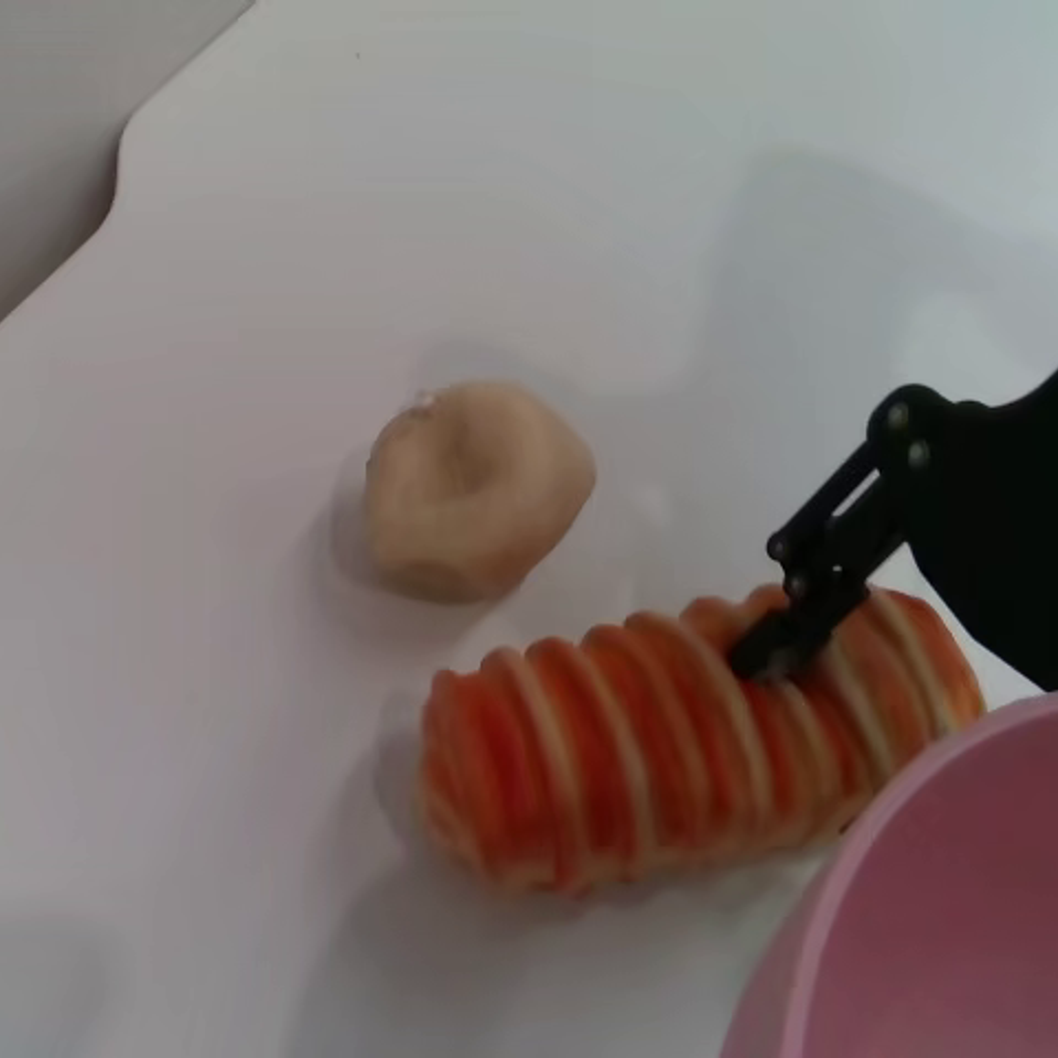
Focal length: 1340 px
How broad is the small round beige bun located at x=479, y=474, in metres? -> About 0.061m.
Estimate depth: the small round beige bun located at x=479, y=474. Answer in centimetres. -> 33.9cm from the camera.
